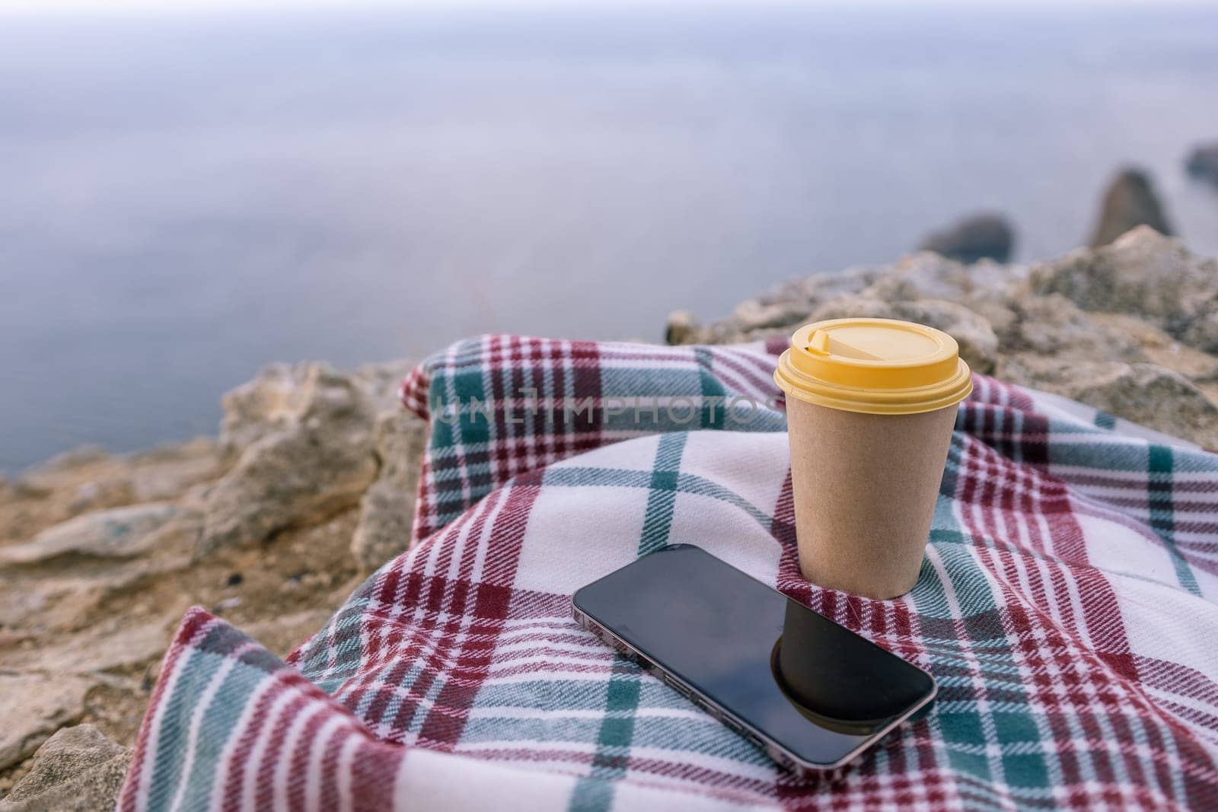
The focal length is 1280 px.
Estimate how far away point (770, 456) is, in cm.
63.0
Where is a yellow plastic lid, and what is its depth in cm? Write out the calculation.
Pixel: (874, 365)
Edges: (779, 361), (968, 373)
Size in pixels = √((968 - 779)² + (373 - 361)²) = 189 px
Actual size ≈ 7.6 cm
Depth = focal length · actual size / size in pixels = 1280 · 7.6 / 189 = 51.5 cm
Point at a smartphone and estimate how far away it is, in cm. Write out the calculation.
Pixel: (754, 657)
Edges: (591, 584), (900, 722)
Size in pixels = √((900 - 591)² + (722 - 584)²) = 338 px
Actual size ≈ 13.2 cm
Depth = focal length · actual size / size in pixels = 1280 · 13.2 / 338 = 50.0 cm
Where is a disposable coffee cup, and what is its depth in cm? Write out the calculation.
Pixel: (868, 446)
Edges: (859, 594), (876, 319)
Size in pixels = √((876 - 859)² + (594 - 319)²) = 276 px
Actual size ≈ 11.4 cm
Depth = focal length · actual size / size in pixels = 1280 · 11.4 / 276 = 52.9 cm
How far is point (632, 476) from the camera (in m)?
0.610
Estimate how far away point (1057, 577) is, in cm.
56.3
